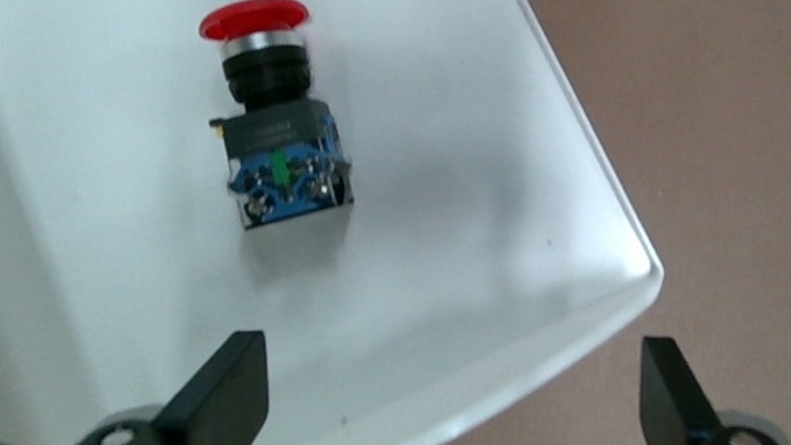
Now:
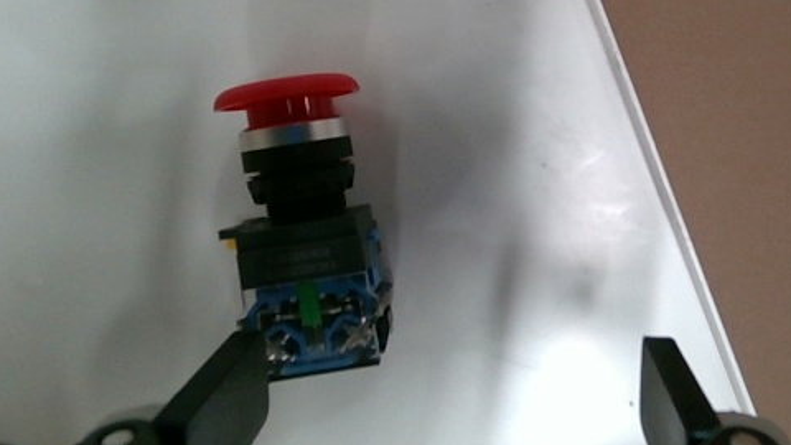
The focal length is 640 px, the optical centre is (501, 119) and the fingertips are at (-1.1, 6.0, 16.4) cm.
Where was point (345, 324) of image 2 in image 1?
[307, 180]
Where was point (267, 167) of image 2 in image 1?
[240, 68]
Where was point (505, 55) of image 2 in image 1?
out of view
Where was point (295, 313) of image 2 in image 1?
[270, 176]
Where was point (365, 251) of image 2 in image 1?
[318, 124]
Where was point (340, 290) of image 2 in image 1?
[301, 154]
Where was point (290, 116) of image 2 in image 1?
[254, 29]
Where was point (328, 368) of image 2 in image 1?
[298, 212]
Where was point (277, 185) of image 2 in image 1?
[249, 81]
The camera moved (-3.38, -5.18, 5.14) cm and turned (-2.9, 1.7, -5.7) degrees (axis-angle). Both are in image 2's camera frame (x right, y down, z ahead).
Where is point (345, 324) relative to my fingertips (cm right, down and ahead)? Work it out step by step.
Same point in image 1: (307, 180)
Lens distortion: small
Corrected for the turn = (307, 180) rotated by (2.9, -1.7, 5.7) degrees = (283, 127)
Parallax in y = 127 - 324 = -197 px
Pixels from centre = 127 - 119 = 8 px
Depth = (focal length · move down - pixels from centre · move ahead) / parallax = (640 · (-5.18) - 8 · 5.14) / (-197) = (-3315.2 - 41.12) / (-197) = -3356.32 / (-197) = 17.0 cm
Right of the camera = (x - centre x) · depth / focal length = (345 - 501) · 17.0 / 640 = -4.1 cm
Down from the camera = (y - centre y) · depth / focal length = (324 - 119) · 17.0 / 640 = 5.4 cm
From the fingertips = (right, down, depth) - fingertips = (-4.1, 5.4, 17.0) - (-1.1, 6.0, 16.4) = (-3.0, -0.6, 0.6) cm
Between the fingers? maybe
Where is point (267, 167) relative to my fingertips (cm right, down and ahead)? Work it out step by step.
Same point in image 1: (240, 68)
Lens distortion: small
Corrected for the turn = (240, 68) rotated by (2.9, -1.7, 5.7) degrees = (224, 7)
Parallax in y = 7 - 167 = -160 px
Pixels from centre = 7 - 119 = -112 px
Depth = (focal length · move down - pixels from centre · move ahead) / parallax = (640 · (-5.18) - (-112) · 5.14) / (-160) = (-3315.2 - (-575.68)) / (-160) = -2739.52 / (-160) = 17.1 cm
Right of the camera = (x - centre x) · depth / focal length = (267 - 501) · 17.1 / 640 = -6.3 cm
Down from the camera = (y - centre y) · depth / focal length = (167 - 119) · 17.1 / 640 = 1.3 cm
From the fingertips = (right, down, depth) - fingertips = (-6.3, 1.3, 17.1) - (-1.1, 6.0, 16.4) = (-5.2, -4.7, 0.7) cm
Between the fingers? no
